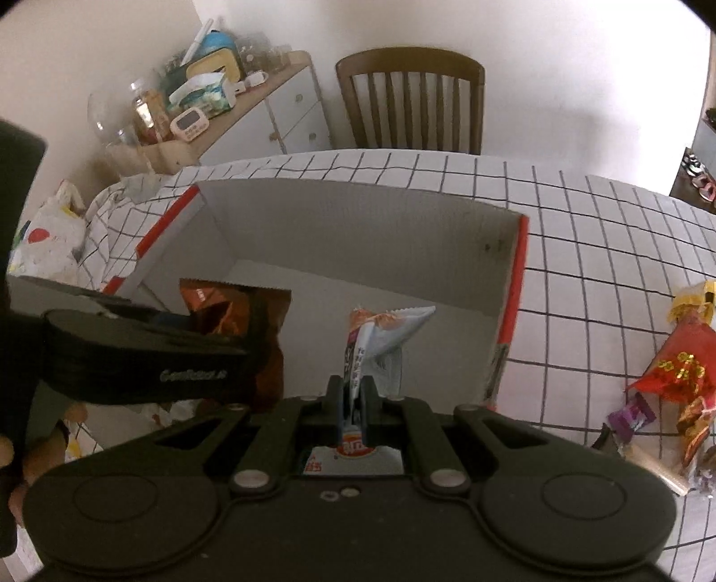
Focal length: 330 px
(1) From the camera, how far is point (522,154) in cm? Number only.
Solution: 88.6
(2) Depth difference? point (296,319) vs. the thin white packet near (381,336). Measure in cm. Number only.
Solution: 15.5
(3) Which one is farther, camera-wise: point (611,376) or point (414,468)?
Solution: point (611,376)
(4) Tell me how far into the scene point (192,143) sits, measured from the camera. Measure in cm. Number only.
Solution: 54.0
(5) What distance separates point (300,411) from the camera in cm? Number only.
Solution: 9.0
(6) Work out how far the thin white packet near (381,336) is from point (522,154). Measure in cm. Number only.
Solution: 105.1
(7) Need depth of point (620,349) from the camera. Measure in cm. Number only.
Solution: 20.2
